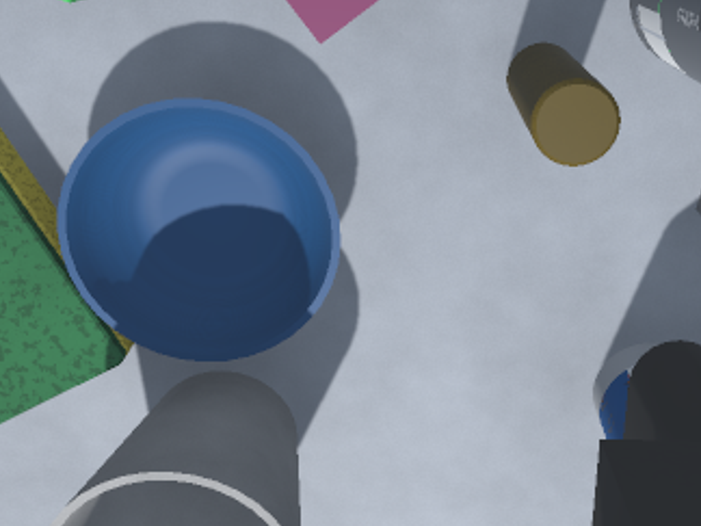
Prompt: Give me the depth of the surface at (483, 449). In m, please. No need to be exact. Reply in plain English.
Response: The camera is 0.38 metres from the surface at (483, 449).

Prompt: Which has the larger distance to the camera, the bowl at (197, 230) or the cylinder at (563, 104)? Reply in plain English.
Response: The bowl is deeper.

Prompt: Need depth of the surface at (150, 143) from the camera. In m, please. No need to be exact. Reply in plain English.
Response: Estimated at 0.33 metres.

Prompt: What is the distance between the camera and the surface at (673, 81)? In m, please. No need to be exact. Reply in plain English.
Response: Maybe 0.32 metres.

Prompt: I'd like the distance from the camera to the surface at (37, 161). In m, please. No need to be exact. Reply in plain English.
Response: Roughly 0.35 metres from the viewpoint.

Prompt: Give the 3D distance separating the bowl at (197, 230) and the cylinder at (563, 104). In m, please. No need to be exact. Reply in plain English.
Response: Estimated: 0.16 metres.

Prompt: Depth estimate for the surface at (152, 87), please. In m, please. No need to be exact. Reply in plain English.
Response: About 0.33 metres from the camera.

